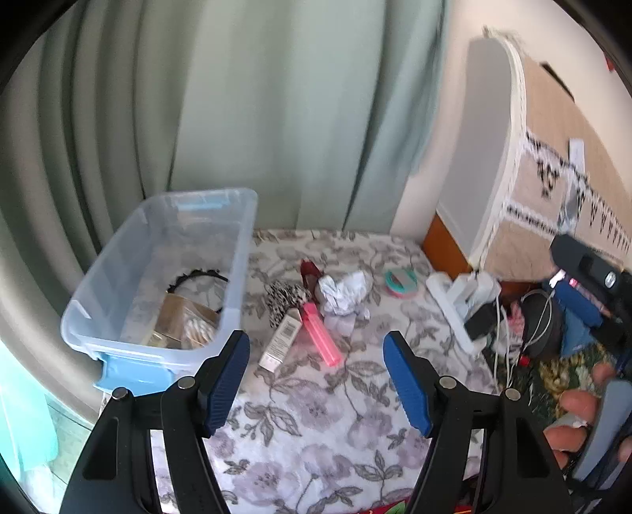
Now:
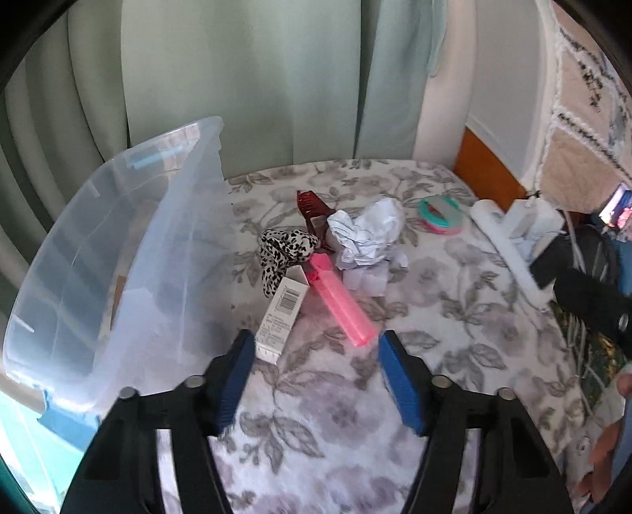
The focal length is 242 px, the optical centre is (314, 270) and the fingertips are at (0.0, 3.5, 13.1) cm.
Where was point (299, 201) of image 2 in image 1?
[302, 265]
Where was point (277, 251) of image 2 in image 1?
[284, 297]
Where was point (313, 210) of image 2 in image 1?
[310, 273]
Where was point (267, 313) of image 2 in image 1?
[274, 336]
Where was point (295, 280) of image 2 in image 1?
[294, 318]
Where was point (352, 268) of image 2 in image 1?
[331, 315]
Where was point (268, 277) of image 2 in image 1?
[275, 314]
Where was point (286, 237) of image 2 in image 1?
[291, 288]
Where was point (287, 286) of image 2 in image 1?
[288, 321]
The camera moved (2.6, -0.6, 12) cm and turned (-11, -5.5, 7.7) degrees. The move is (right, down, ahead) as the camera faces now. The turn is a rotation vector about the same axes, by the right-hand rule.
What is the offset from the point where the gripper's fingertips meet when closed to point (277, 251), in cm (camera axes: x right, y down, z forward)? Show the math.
Same point in image 1: (284, 297)
Lens distortion: small
Corrected for the turn = (284, 297) rotated by (11, 5.5, -7.7) degrees = (308, 253)
Parallax in x = 308 − 277 = 31 px
Pixels from centre = 308 − 314 = -6 px
Depth = (focal length × move right − pixels from centre × move ahead) / parallax = (242 × 2.6 − (-6) × 12) / 31 = (629.2 − (-72)) / 31 = 701.2 / 31 = 22.6 cm
Right of the camera ≈ -3.6 cm
Down from the camera ≈ -1.9 cm
From the fingertips = (right, down, depth) − fingertips = (-3.6, -1.9, 22.6) − (0.0, 3.5, 13.1) = (-3.6, -5.4, 9.5) cm
Would closing now pinch that exact spot? no
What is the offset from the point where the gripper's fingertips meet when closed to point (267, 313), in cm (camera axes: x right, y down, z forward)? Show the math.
Same point in image 1: (274, 336)
Lens distortion: small
Corrected for the turn = (274, 336) rotated by (11, 5.5, -7.7) degrees = (304, 291)
Parallax in x = 304 − 267 = 37 px
Pixels from centre = 304 − 314 = -10 px
Depth = (focal length × move right − pixels from centre × move ahead) / parallax = (242 × 2.6 − (-10) × 12) / 37 = (629.2 − (-120)) / 37 = 749.2 / 37 = 20.2 cm
Right of the camera ≈ -4.1 cm
Down from the camera ≈ 3.6 cm
From the fingertips = (right, down, depth) − fingertips = (-4.1, 3.6, 20.2) − (0.0, 3.5, 13.1) = (-4.1, 0.1, 7.1) cm
Would closing now pinch that exact spot? no
